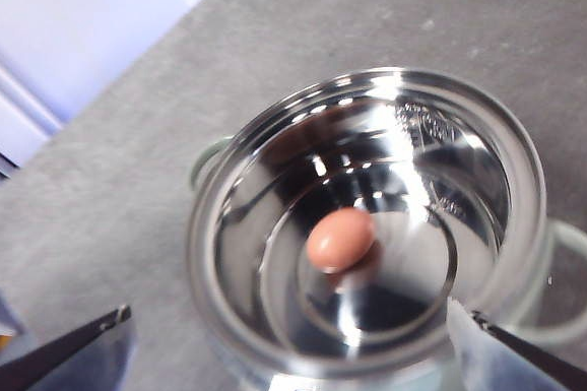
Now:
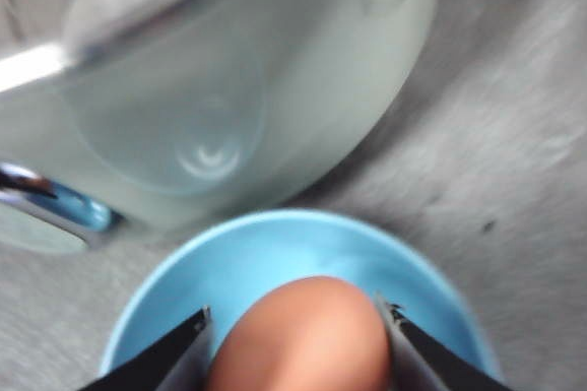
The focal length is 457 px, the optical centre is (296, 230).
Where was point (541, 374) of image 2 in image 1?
out of view
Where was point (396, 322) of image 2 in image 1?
on the gripper
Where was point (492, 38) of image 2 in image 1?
[581, 316]
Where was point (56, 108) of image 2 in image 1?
[372, 388]
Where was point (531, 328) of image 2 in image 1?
out of view
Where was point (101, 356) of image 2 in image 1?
out of view
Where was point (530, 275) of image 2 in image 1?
out of view
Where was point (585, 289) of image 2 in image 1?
out of view
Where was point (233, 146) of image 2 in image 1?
out of view
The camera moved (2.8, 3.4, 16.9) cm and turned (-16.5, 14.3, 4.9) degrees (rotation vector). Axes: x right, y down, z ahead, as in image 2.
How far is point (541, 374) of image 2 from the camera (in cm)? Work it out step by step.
Same point in image 1: out of view, so can't triangulate
Depth by eye ≈ 17.9 cm
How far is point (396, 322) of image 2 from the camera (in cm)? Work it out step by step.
Same point in image 1: it moves with the camera, so can't triangulate
Depth by eye ≈ 11.9 cm
